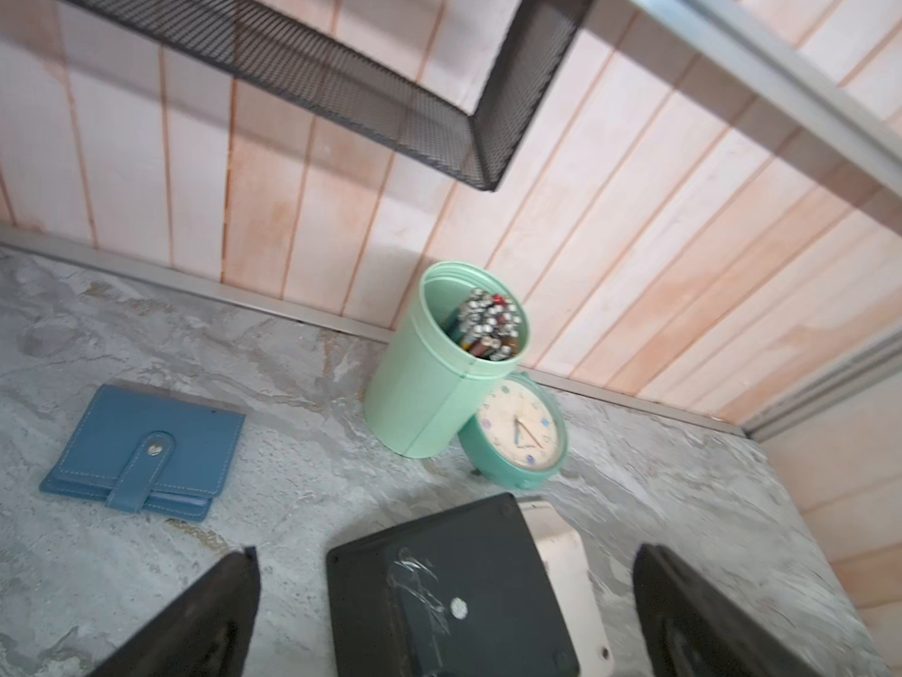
What forward distance along the gripper's pointing direction separates the fingertips from the blue wallet at <144, 451>?
A. 7.5cm
B. 15.9cm
-> B.
Where does the blue wallet at <144, 451> sit, left or right, with respect to the gripper?
A. right
B. left
-> B.
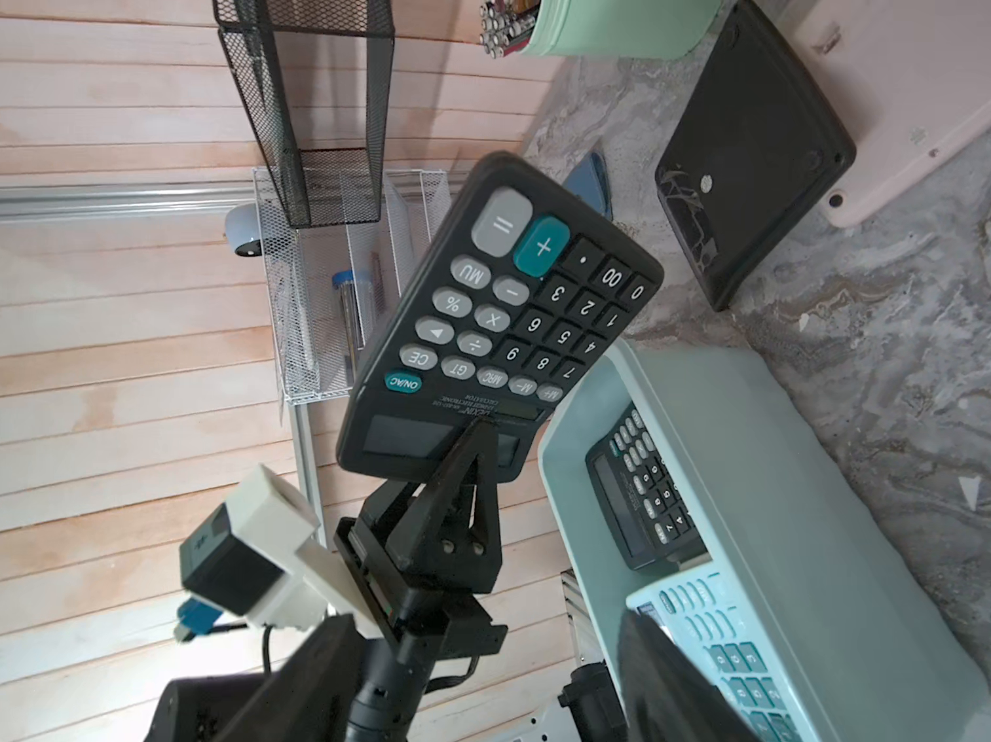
What forward distance along the gripper's pointing direction separates the fingertips from the black plastic desk calculator at <499, 313>?
A. 11.8cm
B. 5.5cm
-> A.
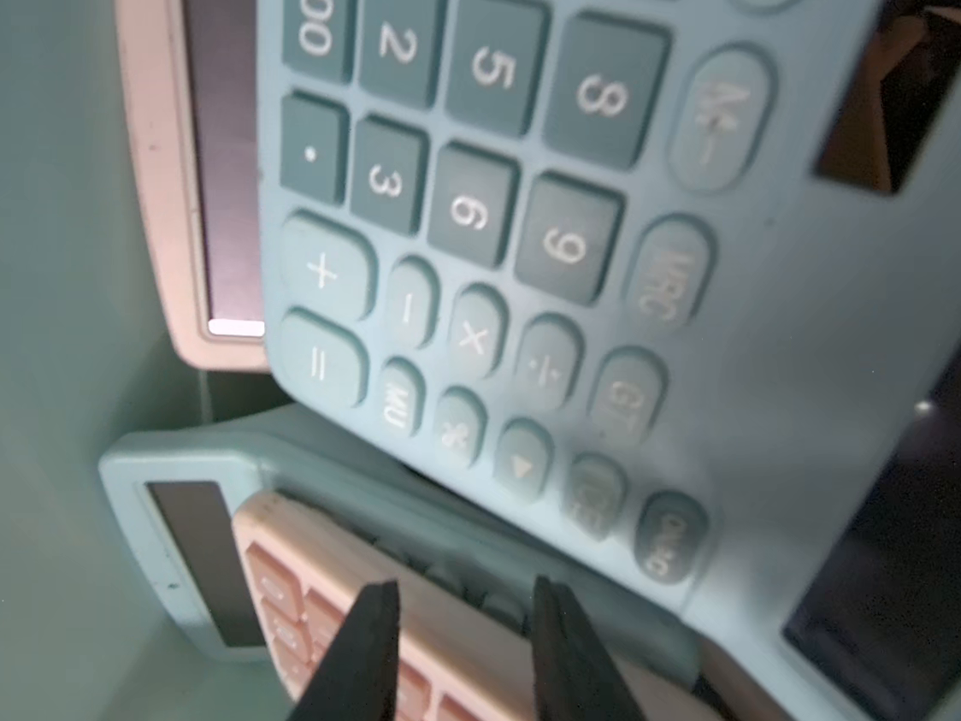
What forward distance along the gripper's pointing direction separates the fingertips from the blue calculator at <527, 136>?
A. 2.5cm
B. 5.4cm
C. 1.2cm
-> A.
